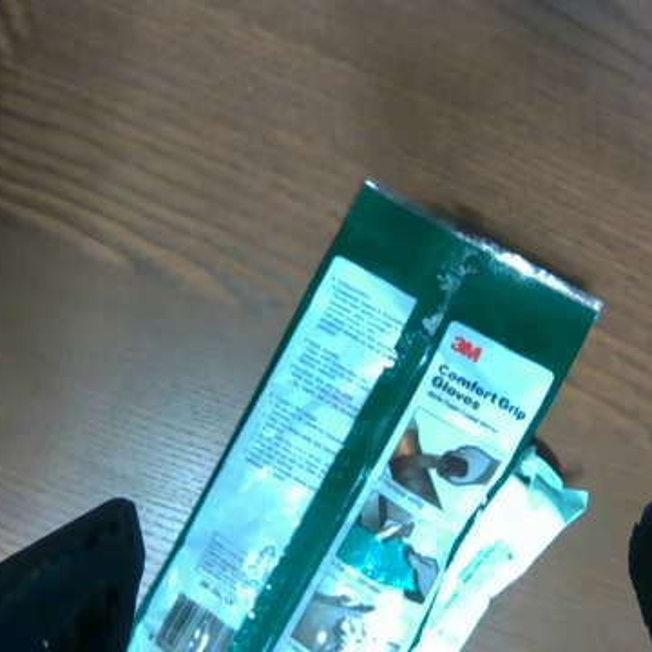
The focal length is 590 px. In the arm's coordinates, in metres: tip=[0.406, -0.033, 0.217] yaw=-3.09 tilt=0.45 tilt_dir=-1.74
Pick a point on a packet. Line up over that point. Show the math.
Packet: at (437, 332)
Going straight down, the gripper lands at: (339, 384)
Offset right in the picture ≈ 0.049 m
Offset up in the picture ≈ 0.027 m
Picture right, in the arm's axes = (cos(yaw), sin(yaw)) = (cos(-3.09), sin(-3.09)) = (-0.999, -0.052)
Picture up, in the arm's axes = (-sin(yaw), cos(yaw)) = (0.052, -0.999)
Move = offset right × picture right + offset up × picture up = 0.049 × (-0.999, -0.052) + 0.027 × (0.052, -0.999) = (-0.048, -0.030) m
Goal = tip + move = (0.406, -0.033) + (-0.048, -0.030) = (0.358, -0.063) m
Length of the move = √((-0.048)² + (-0.030)²) = 0.057 m
Lined up before the move (within 0.02 m)? 0.057 ≥ 0.02, so no
